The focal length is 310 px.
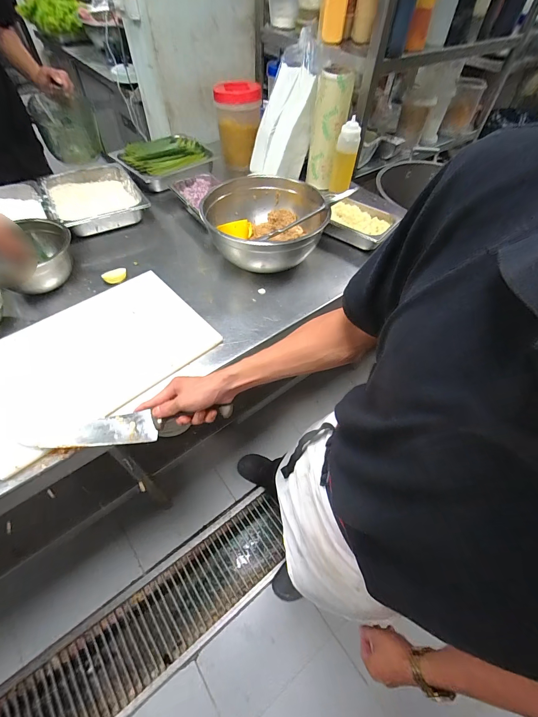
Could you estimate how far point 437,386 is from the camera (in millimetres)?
211

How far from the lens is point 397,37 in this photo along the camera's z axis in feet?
3.445

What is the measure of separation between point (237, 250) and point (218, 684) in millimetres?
1364

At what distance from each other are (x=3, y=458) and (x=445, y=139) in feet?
7.317

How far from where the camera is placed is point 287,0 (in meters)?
1.307

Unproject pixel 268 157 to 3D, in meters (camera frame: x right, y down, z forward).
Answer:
(-0.002, -0.736, 1.154)

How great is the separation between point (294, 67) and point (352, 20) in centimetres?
40.5

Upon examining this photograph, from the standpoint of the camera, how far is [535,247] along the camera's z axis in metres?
0.168

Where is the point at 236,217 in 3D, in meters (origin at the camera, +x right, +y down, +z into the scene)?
(-0.097, -0.424, 0.945)

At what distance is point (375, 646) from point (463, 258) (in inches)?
25.96

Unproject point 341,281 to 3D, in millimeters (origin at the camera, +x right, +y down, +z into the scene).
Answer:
(203, -215, 882)

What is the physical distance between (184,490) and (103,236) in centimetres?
100.8

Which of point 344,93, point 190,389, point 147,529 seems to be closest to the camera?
point 190,389

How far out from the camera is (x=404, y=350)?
247mm

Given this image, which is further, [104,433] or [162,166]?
[162,166]

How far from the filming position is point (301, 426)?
4.821 feet

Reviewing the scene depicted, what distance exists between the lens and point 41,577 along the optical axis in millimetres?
1125

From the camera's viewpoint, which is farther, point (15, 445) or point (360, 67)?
point (360, 67)

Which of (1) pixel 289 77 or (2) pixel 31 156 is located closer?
(1) pixel 289 77

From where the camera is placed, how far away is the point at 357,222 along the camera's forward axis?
3.194ft

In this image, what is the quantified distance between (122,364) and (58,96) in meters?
1.010

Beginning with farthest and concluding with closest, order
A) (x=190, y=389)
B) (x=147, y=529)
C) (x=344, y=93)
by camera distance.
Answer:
(x=147, y=529) → (x=344, y=93) → (x=190, y=389)

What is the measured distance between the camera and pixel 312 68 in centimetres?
104.2
